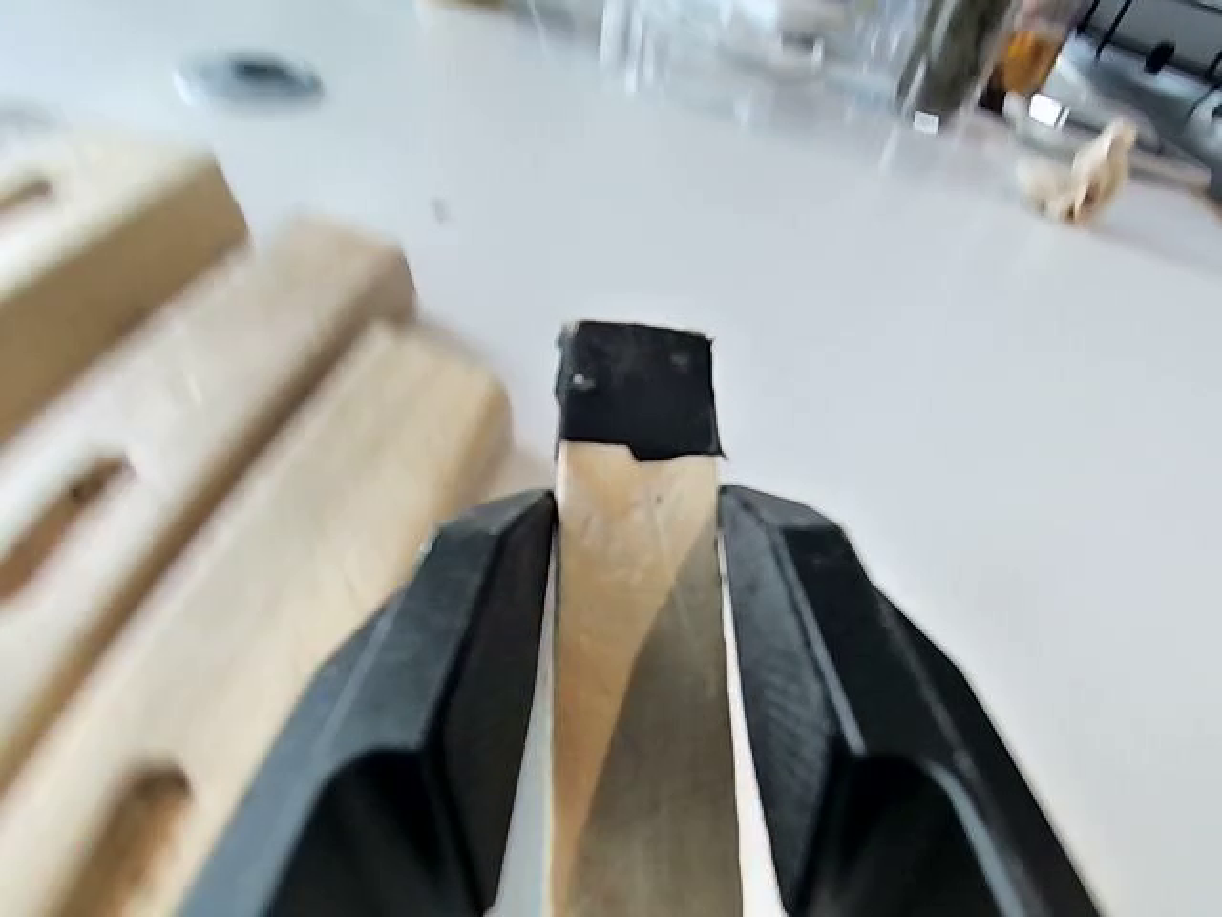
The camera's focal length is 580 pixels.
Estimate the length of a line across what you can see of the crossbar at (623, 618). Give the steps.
True span ≈ 2.7 cm
Edges: (558, 618), (720, 618)
Span in the image = 720 - 558 = 162 px
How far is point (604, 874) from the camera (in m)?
0.08
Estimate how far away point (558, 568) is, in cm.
9.8
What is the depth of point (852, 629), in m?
0.06
